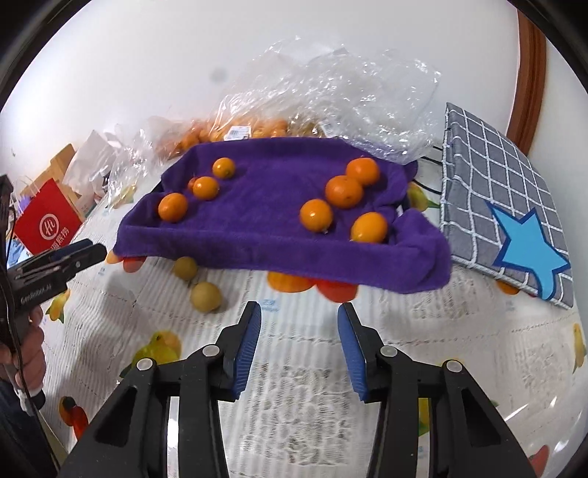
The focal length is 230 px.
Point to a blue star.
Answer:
[530, 247]

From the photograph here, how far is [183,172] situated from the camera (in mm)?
312

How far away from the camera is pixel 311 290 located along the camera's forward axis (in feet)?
0.65

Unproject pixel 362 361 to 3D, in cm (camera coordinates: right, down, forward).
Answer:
(2.4, 4.1, 7.4)

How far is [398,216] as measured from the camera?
9.09 inches

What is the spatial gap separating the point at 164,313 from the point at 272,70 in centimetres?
44.2

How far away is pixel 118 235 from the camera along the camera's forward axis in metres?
0.23

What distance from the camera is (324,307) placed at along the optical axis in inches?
7.32

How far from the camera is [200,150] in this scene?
339 millimetres

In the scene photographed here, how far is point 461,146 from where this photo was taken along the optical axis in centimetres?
24.1

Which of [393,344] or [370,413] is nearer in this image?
[370,413]

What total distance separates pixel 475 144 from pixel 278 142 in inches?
12.63

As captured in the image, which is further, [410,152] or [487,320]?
[410,152]

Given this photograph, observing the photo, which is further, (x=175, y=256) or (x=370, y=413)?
(x=175, y=256)

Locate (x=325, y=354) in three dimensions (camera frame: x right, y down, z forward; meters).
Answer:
(0.021, 0.079, 0.159)

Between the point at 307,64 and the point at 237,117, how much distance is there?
178mm

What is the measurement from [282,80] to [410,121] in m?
0.26

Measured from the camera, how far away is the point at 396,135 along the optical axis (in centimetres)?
28.0

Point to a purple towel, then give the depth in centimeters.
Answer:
(257, 235), 19.1 centimeters
